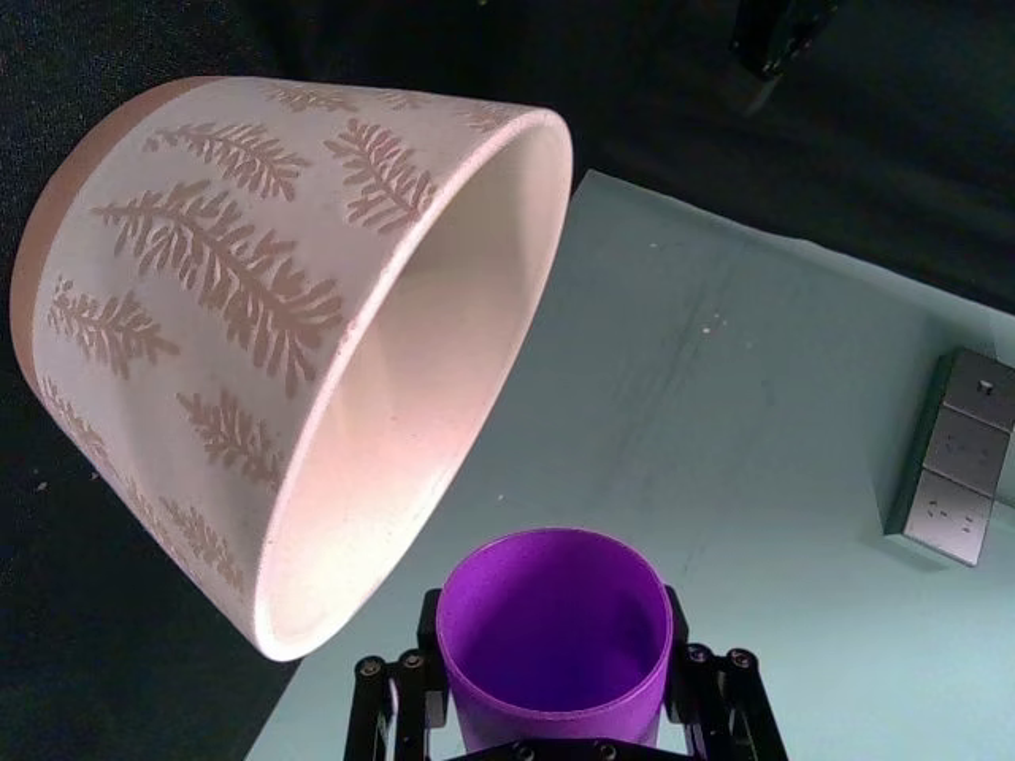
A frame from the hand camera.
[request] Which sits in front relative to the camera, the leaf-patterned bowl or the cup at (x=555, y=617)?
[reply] the leaf-patterned bowl
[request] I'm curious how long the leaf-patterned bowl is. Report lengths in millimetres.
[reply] around 123 mm
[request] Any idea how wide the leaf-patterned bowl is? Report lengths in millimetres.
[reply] My estimate is 87 mm.
